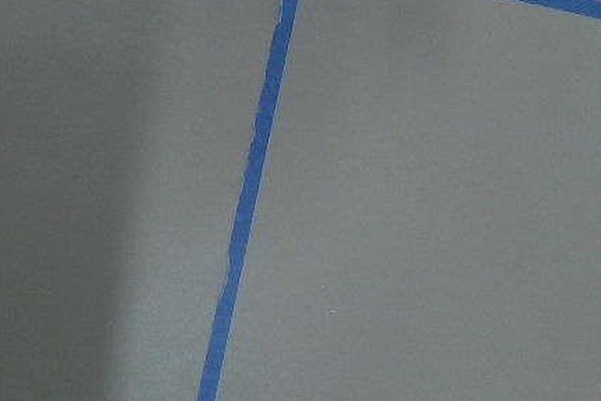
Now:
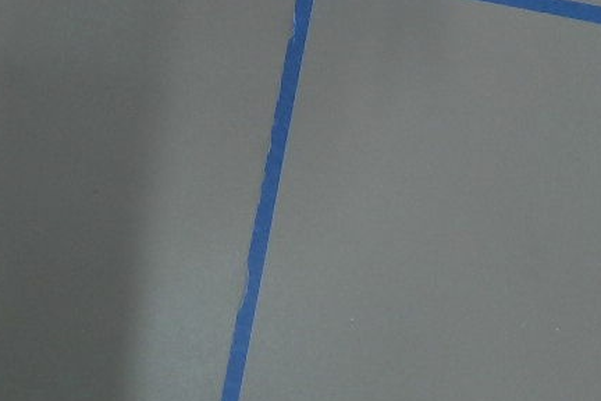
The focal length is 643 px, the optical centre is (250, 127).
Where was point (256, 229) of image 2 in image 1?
[238, 218]
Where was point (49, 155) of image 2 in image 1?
[27, 138]
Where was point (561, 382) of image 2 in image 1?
[543, 378]
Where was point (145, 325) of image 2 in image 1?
[123, 313]
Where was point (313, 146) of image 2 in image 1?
[298, 135]
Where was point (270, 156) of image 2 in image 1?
[254, 144]
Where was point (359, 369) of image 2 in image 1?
[340, 362]
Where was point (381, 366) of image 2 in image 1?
[362, 360]
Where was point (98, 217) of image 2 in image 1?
[76, 203]
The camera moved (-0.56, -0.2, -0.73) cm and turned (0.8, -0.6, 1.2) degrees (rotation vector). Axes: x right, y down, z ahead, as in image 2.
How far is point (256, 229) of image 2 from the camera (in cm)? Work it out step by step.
In image 1: (238, 218)
Lens distortion: small
With the camera's turn undone = (238, 218) rotated by (-0.8, 0.6, -1.2) degrees = (247, 227)
Disparity in x = 247 − 256 = -9 px, too small to triangulate
Depth by eye ≈ 37.4 cm
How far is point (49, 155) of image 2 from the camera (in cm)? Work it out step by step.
In image 1: (27, 138)
Lens distortion: small
With the camera's turn undone = (27, 138) rotated by (-0.8, 0.6, -1.2) degrees = (35, 152)
Disparity in x = 35 − 49 = -14 px
Pixels from centre = 35 − 250 = -215 px
Depth = (focal length × move right − pixels from centre × move ahead) ÷ disparity = (643 × (-0.56) − (-215) × (-0.73)) ÷ (-14) = (-360.08 − 156.95) ÷ (-14) = -517.03 ÷ (-14) = 36.9 cm
